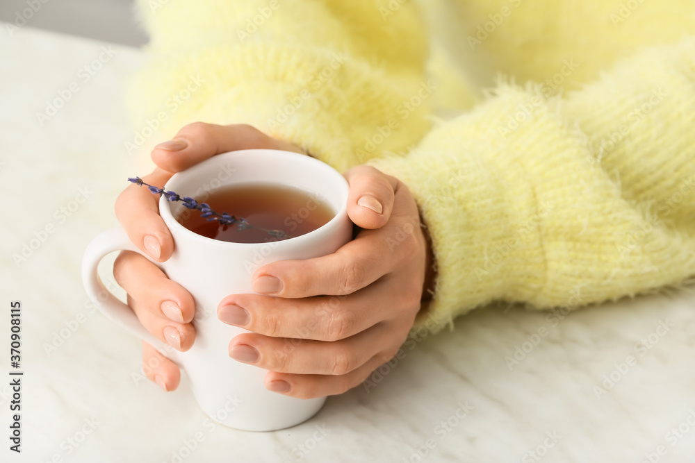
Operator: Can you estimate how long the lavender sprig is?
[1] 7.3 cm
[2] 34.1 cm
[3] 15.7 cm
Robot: 1
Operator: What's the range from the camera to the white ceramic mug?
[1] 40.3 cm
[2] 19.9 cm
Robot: 1
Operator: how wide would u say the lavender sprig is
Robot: 0.6 cm.
